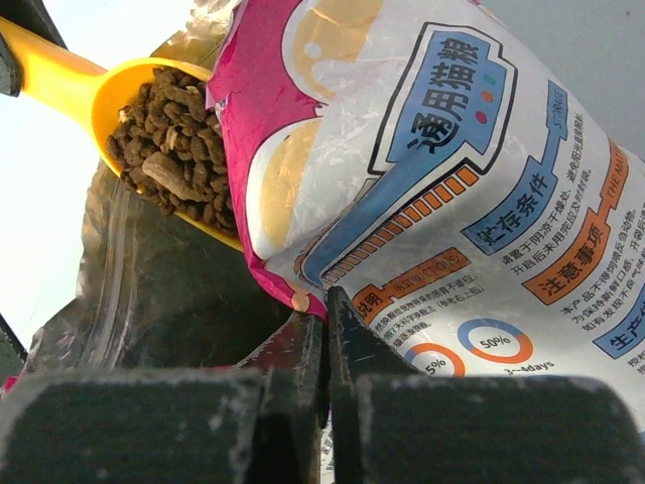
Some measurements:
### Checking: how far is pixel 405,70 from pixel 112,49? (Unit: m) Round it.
about 0.42 m

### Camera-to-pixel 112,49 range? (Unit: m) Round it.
about 0.43 m

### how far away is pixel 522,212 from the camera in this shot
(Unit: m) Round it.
about 0.10 m

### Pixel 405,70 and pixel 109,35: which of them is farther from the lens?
pixel 109,35

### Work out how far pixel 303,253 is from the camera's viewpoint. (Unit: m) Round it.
about 0.11 m

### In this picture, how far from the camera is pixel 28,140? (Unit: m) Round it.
about 0.45 m

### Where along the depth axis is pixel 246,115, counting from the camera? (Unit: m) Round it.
about 0.11 m

